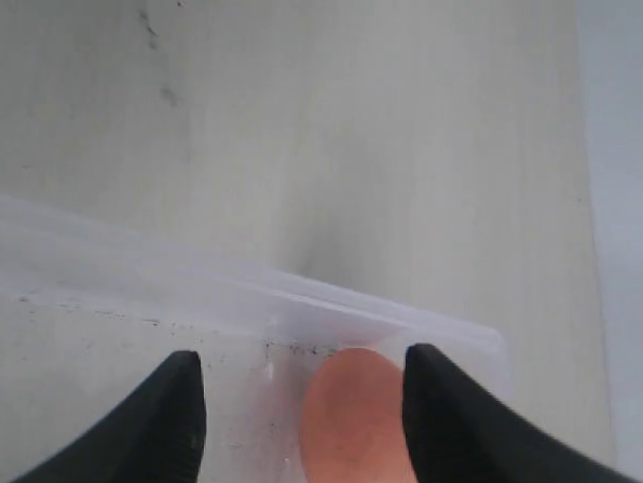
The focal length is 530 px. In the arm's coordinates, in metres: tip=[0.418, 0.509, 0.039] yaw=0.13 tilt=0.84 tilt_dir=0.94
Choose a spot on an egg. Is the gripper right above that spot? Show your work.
Egg: pixel (354, 453)
Going straight down, the gripper lands at: (170, 375)
Gap right in the picture ≈ 0.039 m
Gap up in the picture ≈ -0.020 m
Picture right, in the arm's axes = (cos(yaw), sin(yaw)) = (cos(0.13), sin(0.13)) = (0.992, 0.130)
Picture up, in the arm's axes = (-sin(yaw), cos(yaw)) = (-0.130, 0.992)
Move = gap right × picture right + gap up × picture up = 0.039 × (0.992, 0.130) + (-0.020) × (-0.130, 0.992) = (0.041, -0.015) m
Goal = tip + move = (0.418, 0.509) + (0.041, -0.015) = (0.459, 0.494) m
Distance to move = √(0.041² + (-0.015)²) = 0.044 m
Lined up (within 0.02 m)? 0.044 ≥ 0.02, so no
